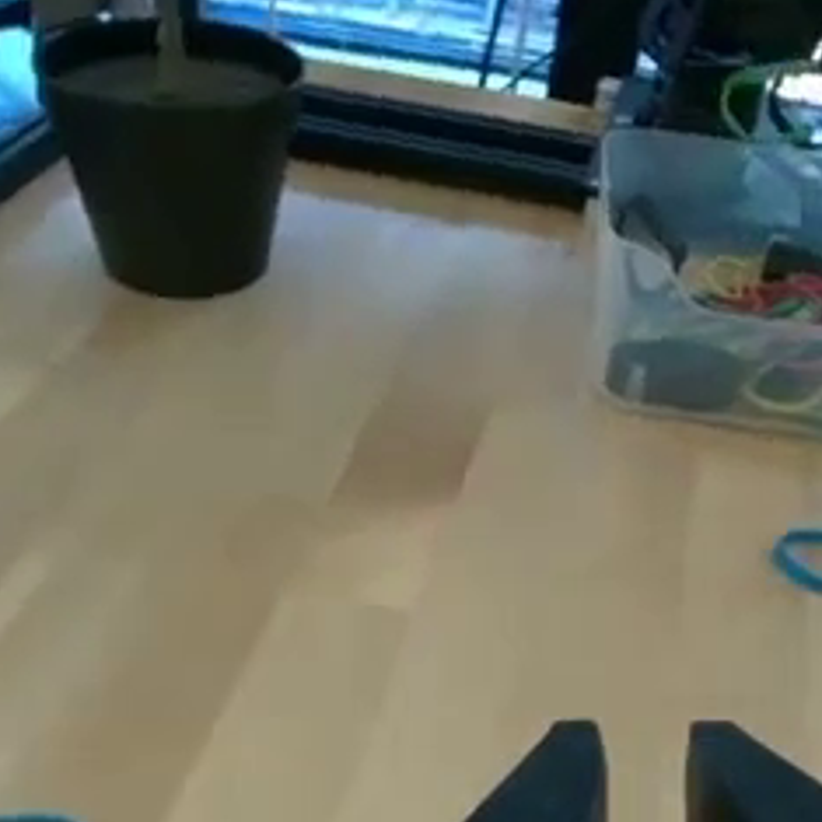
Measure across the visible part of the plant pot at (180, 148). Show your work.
Real size ≈ 9.6 cm
Edges: (68, 154), (284, 162)
Size in pixels = √((284 − 68)² + (162 − 154)²) = 216 px
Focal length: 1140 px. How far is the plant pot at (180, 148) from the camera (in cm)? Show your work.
Distance from the camera = focal length × real size ÷ size in pixels = 1140 × 9.6 ÷ 216 = 50.7 cm
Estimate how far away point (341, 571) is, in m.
0.419
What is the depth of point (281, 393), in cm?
50.1
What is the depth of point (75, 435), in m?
0.463
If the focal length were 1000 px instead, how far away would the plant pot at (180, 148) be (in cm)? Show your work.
Distance from the camera = focal length × real size ÷ size in pixels = 1000 × 9.6 ÷ 216 = 44.4 cm
